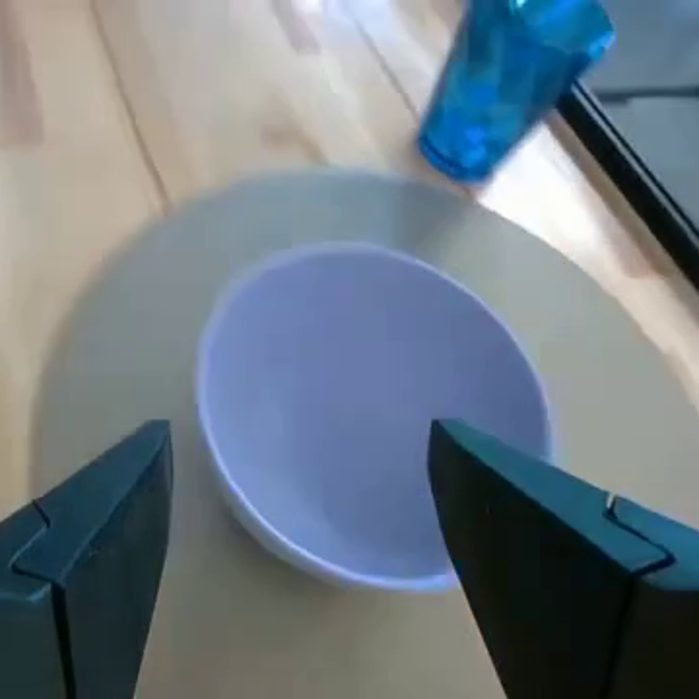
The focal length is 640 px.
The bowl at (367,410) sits 215 mm from the gripper's fingertips.
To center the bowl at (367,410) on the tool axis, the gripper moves 44 mm right and 87 mm down.
